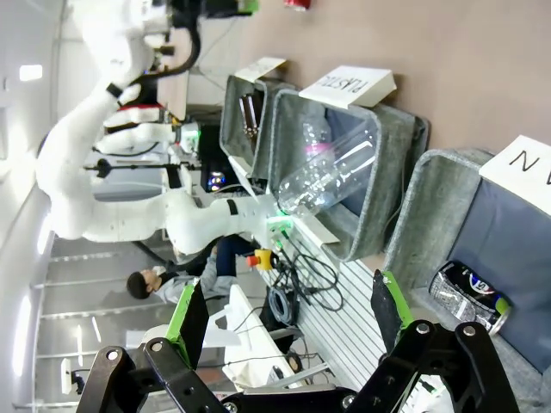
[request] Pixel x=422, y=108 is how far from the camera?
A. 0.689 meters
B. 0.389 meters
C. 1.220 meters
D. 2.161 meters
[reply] B
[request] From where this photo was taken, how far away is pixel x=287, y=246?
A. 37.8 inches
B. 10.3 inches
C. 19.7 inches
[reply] A
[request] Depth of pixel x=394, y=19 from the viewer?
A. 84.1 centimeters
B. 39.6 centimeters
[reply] B
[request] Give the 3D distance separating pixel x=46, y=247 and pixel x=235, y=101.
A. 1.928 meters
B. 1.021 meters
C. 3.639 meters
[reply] C
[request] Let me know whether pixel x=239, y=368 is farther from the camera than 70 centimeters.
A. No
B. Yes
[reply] B
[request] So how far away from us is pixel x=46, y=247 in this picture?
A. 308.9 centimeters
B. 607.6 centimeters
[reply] A
